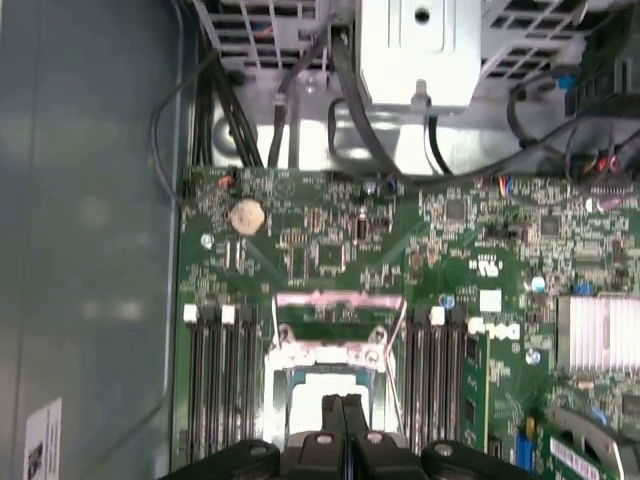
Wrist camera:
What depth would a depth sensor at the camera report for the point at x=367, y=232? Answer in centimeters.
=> Approx. 23.6 centimeters.
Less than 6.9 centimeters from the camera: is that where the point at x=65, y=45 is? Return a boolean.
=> False
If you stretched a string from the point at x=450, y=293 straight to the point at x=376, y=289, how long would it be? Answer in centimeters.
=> Approx. 4.4 centimeters.
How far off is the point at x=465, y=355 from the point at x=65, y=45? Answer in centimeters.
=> Approx. 23.0 centimeters.
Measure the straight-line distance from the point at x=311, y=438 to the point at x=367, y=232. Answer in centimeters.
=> Approx. 14.6 centimeters.
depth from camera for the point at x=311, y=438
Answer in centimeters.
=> Approx. 10.6 centimeters.
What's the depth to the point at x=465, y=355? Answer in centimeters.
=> Approx. 22.6 centimeters.
